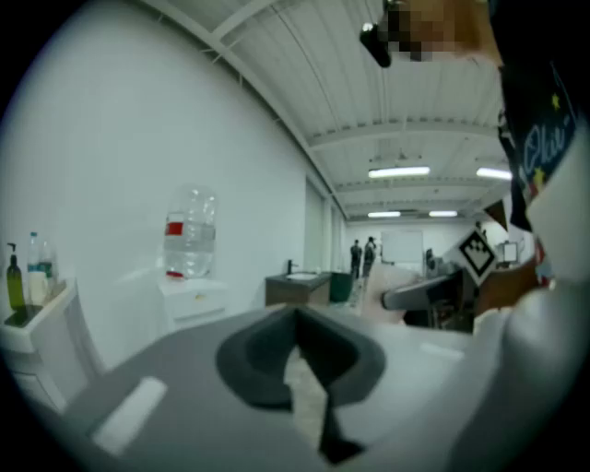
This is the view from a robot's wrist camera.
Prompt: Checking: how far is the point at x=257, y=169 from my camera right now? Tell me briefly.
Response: 1.28 m or so.

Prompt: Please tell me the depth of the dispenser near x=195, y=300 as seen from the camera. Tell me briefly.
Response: Estimated at 0.46 m.

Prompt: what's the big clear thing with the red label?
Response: a large plastic water jug

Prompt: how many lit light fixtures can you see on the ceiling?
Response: four lights

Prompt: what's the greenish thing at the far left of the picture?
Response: it's a pump bottle with a black top.

